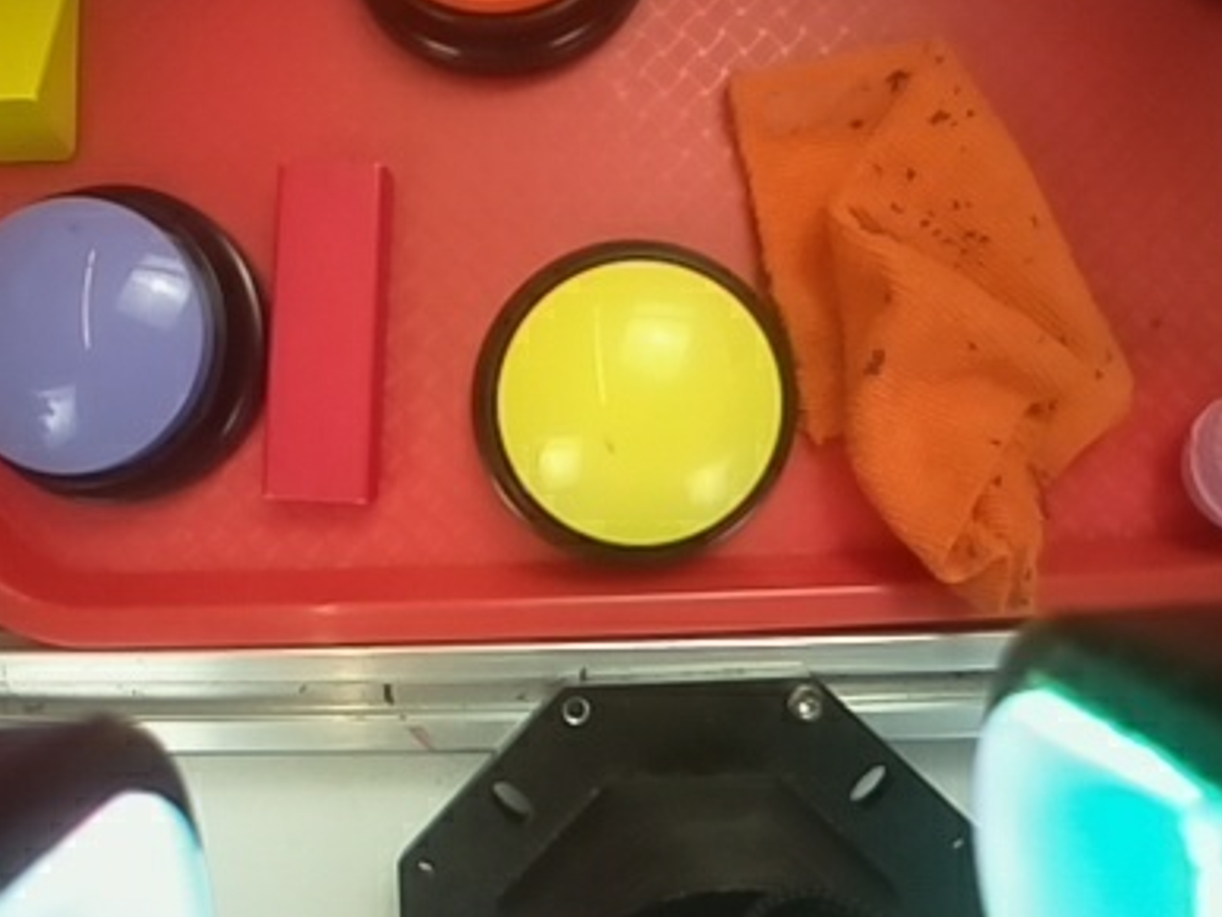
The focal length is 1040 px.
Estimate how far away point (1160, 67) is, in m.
0.29
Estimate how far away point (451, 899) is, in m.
0.26
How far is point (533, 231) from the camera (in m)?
0.29
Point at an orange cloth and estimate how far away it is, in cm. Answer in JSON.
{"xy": [959, 360], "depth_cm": 25.3}
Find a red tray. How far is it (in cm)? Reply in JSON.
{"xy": [1176, 111], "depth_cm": 29.4}
